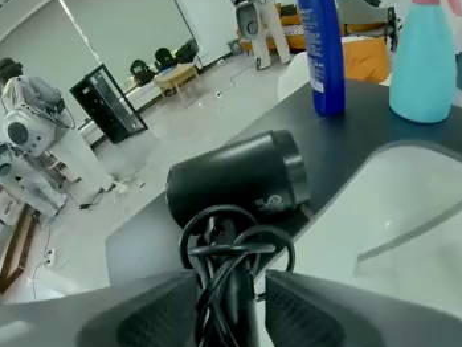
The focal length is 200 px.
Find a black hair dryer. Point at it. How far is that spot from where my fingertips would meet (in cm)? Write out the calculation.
Where the fingertips would meet: pixel (215, 265), depth ≈ 10.7 cm
Black hair dryer: pixel (237, 180), depth ≈ 15.0 cm
Forward = object depth - fingertip depth = 15.0 - 10.7 = 4.3 cm
Right of the fingertips ≈ 1.4 cm
Down from the fingertips ≈ -4.6 cm
Total distance = √(forward² + right² + down²) = √(4.3² + 1.4² + (-4.6)²) = 6.5 cm
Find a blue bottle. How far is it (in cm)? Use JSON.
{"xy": [318, 39], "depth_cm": 18.2}
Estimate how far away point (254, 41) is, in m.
2.404
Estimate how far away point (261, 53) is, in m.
2.510
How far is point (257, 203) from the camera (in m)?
0.153
